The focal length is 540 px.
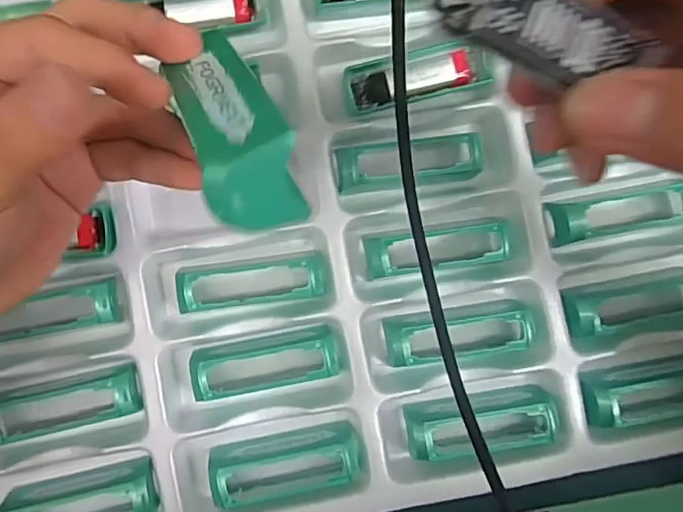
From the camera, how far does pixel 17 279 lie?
0.620ft

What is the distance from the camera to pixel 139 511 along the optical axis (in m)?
0.276

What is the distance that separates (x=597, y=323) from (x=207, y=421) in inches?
8.67

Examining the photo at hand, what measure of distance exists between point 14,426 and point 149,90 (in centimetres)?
24.3

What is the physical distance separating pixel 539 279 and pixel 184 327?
0.662ft

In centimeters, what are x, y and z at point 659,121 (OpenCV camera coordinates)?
(6.4, -2.8, 11.7)

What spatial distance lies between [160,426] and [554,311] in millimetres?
224

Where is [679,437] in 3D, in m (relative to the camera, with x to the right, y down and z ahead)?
(0.183, 0.099, 0.325)

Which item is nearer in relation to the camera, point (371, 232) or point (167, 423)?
point (167, 423)

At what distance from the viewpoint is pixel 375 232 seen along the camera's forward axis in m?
0.320

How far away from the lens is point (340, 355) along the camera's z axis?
1.004 feet

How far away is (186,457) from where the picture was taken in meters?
0.303

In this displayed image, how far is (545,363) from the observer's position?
0.314 metres

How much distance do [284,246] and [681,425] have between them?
9.33 inches

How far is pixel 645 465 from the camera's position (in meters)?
0.333

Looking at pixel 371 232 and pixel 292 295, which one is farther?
pixel 371 232

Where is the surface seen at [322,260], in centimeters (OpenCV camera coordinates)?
(-1.2, 0.2, 30.6)

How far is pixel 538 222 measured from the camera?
316 millimetres

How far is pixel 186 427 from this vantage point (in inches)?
11.69

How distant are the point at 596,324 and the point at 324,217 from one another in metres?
0.158
